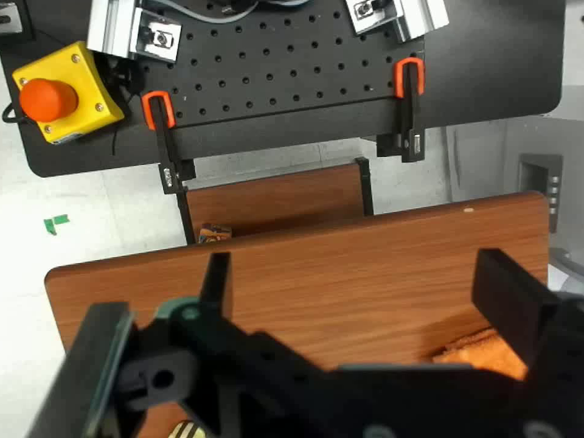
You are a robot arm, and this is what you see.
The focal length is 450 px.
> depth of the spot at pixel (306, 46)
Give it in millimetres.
468 millimetres
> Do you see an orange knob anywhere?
Yes
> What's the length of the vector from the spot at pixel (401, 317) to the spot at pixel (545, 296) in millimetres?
450 millimetres
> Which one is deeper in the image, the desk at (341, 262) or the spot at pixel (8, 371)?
The spot at pixel (8, 371)
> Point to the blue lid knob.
No blue lid knob in this image
